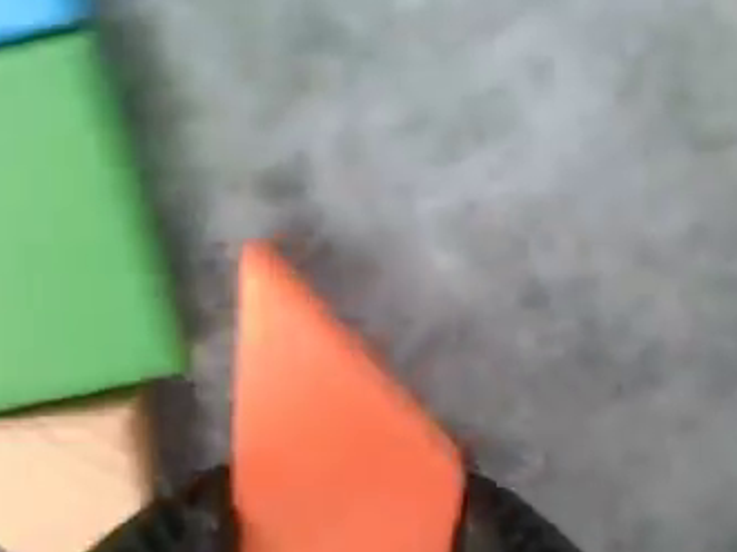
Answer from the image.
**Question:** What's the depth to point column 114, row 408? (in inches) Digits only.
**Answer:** 4

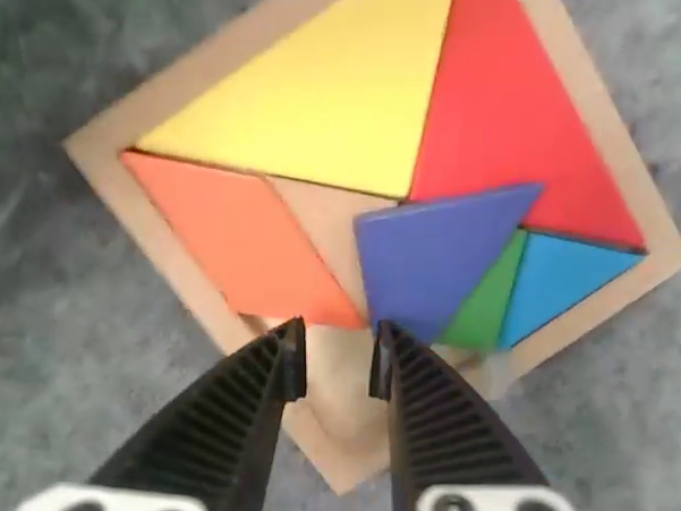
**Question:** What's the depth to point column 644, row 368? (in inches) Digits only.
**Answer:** 6

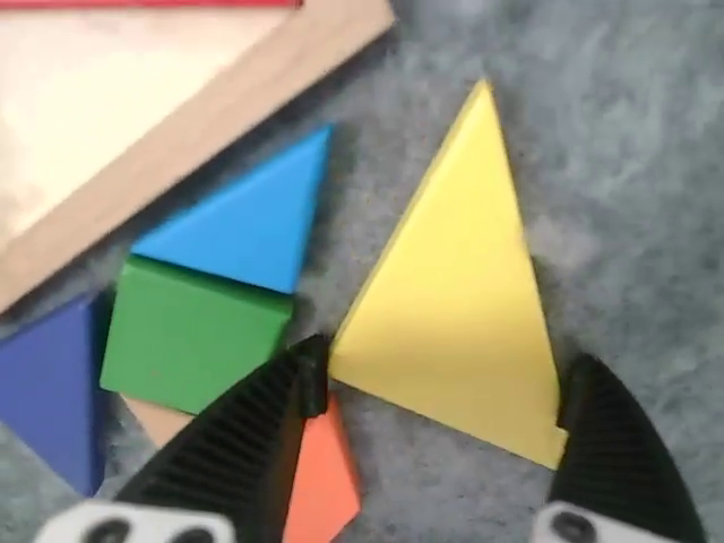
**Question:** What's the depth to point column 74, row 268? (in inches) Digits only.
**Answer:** 4

